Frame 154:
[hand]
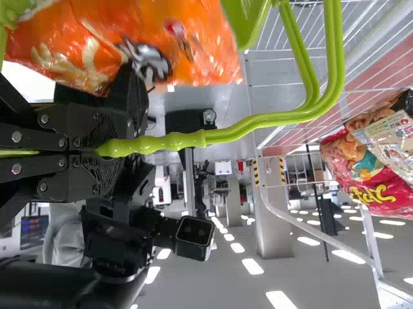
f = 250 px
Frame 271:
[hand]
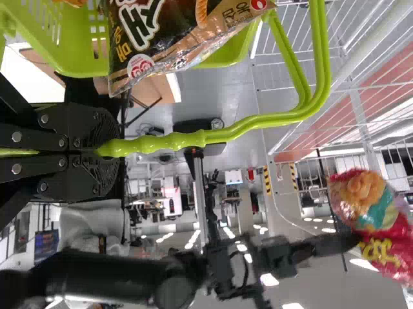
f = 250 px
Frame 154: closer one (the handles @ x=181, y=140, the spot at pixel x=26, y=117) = spot at pixel x=26, y=117
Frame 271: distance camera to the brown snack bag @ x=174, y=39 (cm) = 22.1
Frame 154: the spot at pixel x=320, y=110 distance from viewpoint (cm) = 16.6
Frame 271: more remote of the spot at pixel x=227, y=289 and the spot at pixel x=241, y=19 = spot at pixel x=227, y=289
